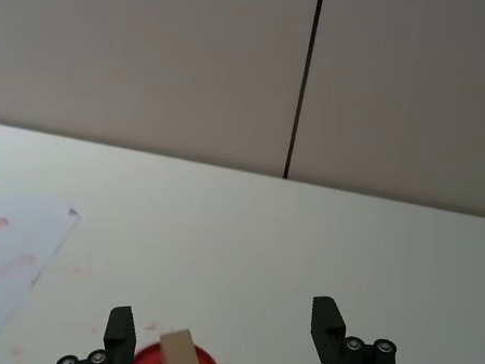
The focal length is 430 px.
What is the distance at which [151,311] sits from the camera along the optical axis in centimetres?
30.8

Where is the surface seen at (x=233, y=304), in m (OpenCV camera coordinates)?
(-0.007, 0.093, 0.320)

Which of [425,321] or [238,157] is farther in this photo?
[238,157]

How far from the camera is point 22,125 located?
0.504 m

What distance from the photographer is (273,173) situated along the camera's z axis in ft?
1.475

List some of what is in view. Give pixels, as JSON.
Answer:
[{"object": "stamp", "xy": [179, 361]}]

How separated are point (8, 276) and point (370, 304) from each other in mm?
284

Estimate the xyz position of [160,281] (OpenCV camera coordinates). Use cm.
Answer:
(-6.5, 7.9, 32.9)

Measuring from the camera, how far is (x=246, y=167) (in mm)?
455

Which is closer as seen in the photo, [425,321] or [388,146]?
[425,321]

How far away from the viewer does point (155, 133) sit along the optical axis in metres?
0.463

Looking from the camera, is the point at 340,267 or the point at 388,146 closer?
the point at 340,267

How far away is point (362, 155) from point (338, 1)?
139 mm

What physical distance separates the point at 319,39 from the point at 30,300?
0.312 metres

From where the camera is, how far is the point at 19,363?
0.865ft

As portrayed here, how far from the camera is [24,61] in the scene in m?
0.456

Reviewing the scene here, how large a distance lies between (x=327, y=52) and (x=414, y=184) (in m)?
0.151

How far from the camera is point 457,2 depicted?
0.331m
